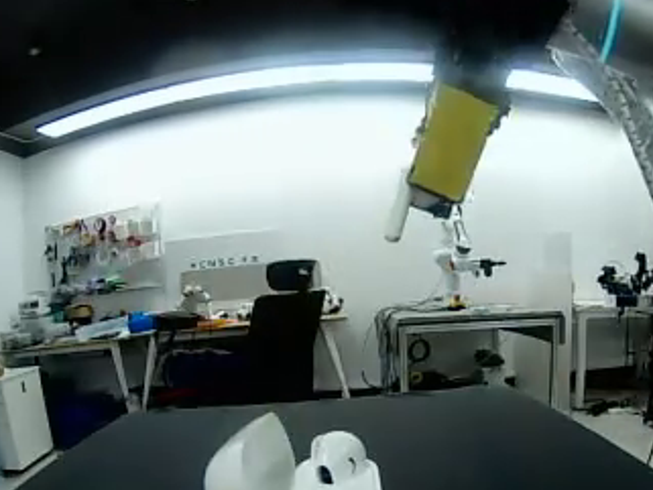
Prompt: Please tell me the depth of the point at column 112, row 120 as seen from the camera.
Response: 3.37m.

Prompt: Please tell me the depth of the point at column 121, row 320 as seen from the camera.
Response: 2.72m.

Prompt: Please tell me the depth of the point at column 57, row 326 as seen from the camera.
Response: 2.76m.

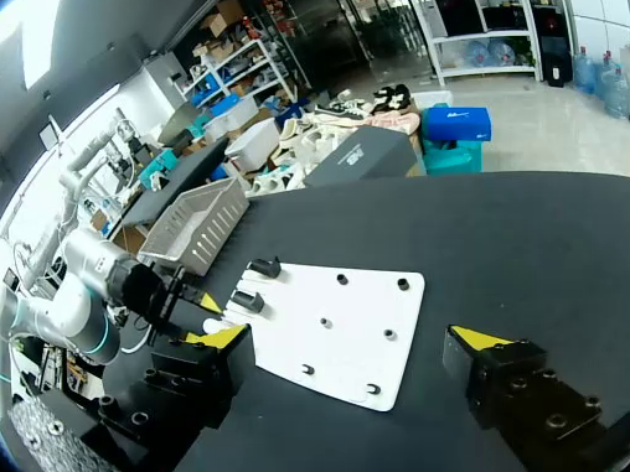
Prompt: Please tell me the depth of the point at column 514, row 182 as seen from the camera.
Response: 0.29m.

Prompt: Please tell me the depth of the point at column 490, row 276 as seen from the camera.
Response: 0.24m.

Prompt: Please tell me the depth of the point at column 511, row 275 as seen from the camera.
Response: 0.22m.

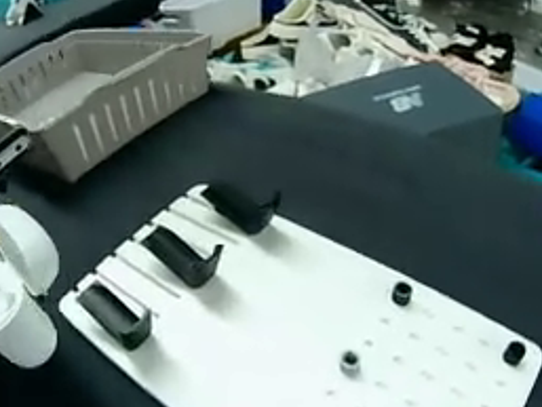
Prompt: Please tell me the depth of the point at column 178, row 395 as seen from the camera.
Response: 0.23m.

Prompt: Please tell me the depth of the point at column 346, row 277 as seen from the camera.
Response: 0.29m.

Prompt: Please tell me the depth of the point at column 146, row 205 as seen from the camera.
Response: 0.39m.

